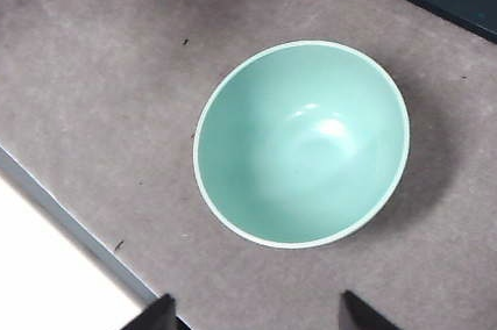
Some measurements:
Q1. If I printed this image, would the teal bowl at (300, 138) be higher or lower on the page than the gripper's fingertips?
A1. higher

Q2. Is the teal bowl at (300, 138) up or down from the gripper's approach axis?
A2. down

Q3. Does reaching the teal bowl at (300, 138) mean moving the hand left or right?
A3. right

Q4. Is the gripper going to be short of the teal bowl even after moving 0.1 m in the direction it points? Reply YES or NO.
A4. YES

